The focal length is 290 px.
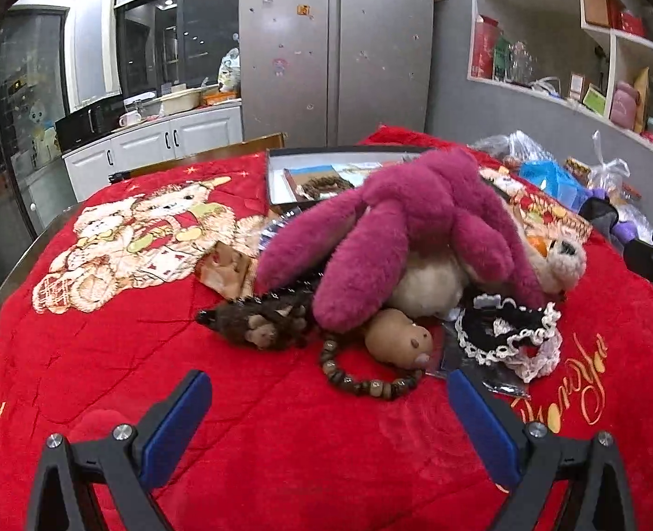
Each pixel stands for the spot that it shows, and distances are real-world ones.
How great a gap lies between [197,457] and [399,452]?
0.373 feet

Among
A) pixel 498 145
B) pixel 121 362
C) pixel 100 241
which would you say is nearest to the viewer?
pixel 121 362

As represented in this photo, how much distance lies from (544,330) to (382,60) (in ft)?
4.49

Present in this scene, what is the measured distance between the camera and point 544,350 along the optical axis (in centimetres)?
15.7

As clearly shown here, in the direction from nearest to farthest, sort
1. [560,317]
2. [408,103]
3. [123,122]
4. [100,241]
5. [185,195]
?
[560,317] < [100,241] < [185,195] < [408,103] < [123,122]

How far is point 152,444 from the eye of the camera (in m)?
0.06

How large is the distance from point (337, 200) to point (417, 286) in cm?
8.1

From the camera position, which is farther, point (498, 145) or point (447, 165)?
point (498, 145)

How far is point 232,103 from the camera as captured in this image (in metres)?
1.42

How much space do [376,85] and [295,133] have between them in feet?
1.48

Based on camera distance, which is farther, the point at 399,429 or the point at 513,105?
the point at 513,105

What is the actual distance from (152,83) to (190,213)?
2.08 meters

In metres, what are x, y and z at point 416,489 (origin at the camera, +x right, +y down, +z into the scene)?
(0.047, 0.115, 0.109)

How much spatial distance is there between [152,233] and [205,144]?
149.0 cm

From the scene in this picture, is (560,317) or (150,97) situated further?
(150,97)

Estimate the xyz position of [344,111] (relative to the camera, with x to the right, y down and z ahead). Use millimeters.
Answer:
(83, -727, 1206)

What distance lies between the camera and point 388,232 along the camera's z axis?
0.526 ft

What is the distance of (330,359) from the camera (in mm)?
173

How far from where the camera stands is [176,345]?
183 mm

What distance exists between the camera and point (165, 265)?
0.840 feet

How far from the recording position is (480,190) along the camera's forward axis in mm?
168

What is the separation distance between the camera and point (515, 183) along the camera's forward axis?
415 mm

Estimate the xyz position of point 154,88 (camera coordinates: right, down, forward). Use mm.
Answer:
(-1276, -1355, 1538)
